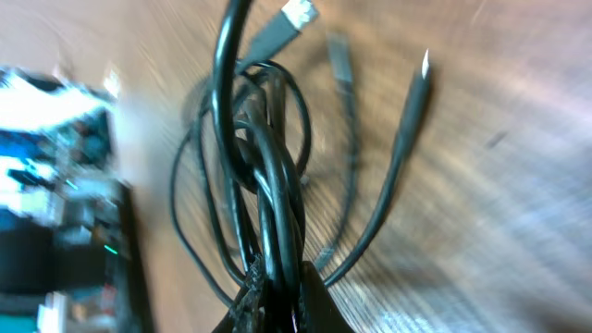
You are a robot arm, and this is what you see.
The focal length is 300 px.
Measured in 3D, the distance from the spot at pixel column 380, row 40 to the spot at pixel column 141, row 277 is 39.9cm.
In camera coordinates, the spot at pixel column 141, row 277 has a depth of 38.8cm.
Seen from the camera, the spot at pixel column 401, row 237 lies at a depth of 12.7cm.
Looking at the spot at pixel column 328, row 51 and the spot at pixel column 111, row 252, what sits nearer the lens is the spot at pixel column 328, row 51.
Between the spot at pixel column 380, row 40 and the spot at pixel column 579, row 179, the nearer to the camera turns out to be the spot at pixel column 579, row 179.
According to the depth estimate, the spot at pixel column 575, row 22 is 9.2cm from the camera.
